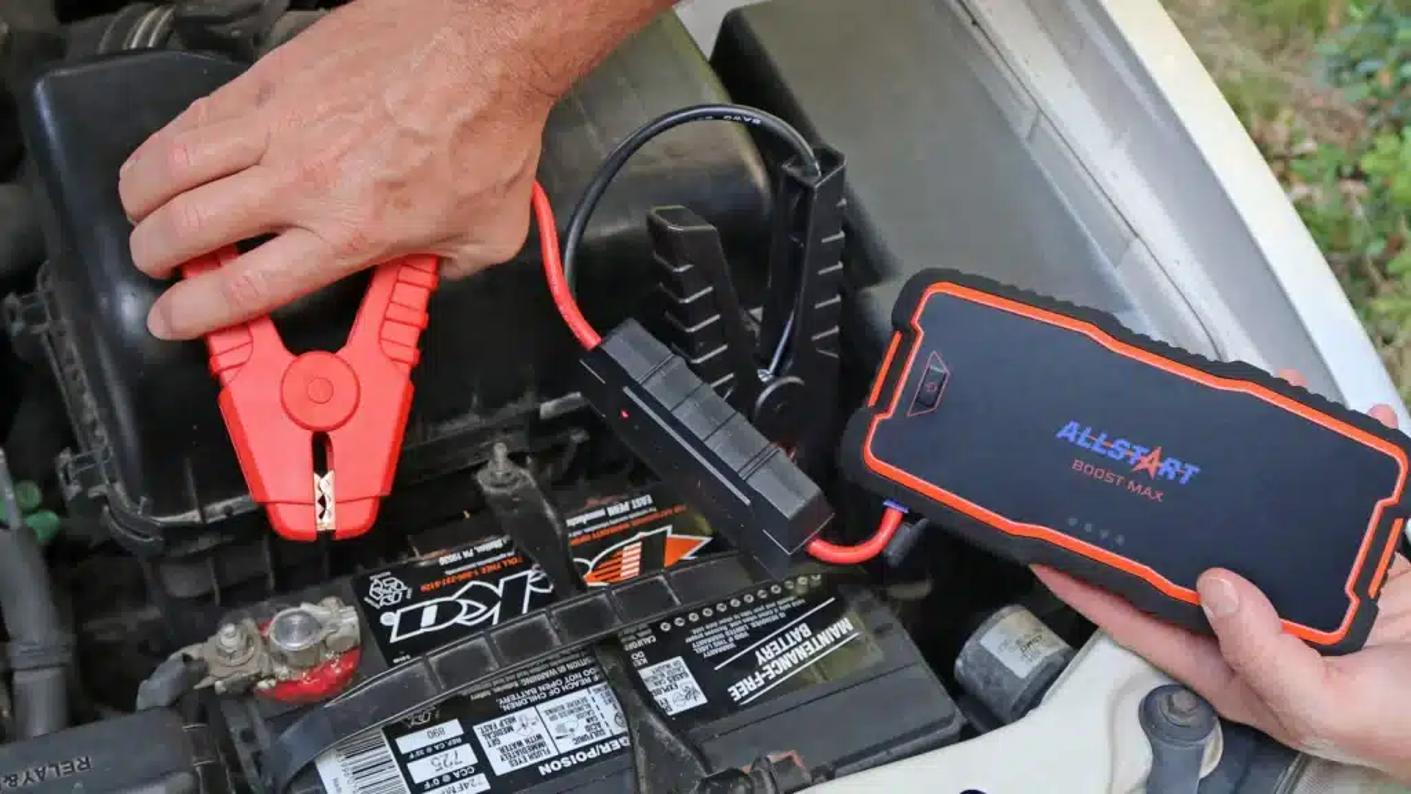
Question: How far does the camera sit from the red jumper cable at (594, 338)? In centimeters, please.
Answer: Maybe 64.2cm.

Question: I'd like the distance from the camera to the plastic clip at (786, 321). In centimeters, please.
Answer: It's about 66.9cm away.

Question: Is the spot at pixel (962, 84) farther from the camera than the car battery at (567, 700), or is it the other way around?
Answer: The spot at pixel (962, 84), I'd say.

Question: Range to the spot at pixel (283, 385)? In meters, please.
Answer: It's 0.620m away.

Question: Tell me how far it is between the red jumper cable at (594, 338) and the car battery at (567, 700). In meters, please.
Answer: Roughly 0.118m.

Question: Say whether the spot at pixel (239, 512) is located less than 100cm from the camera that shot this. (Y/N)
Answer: Y

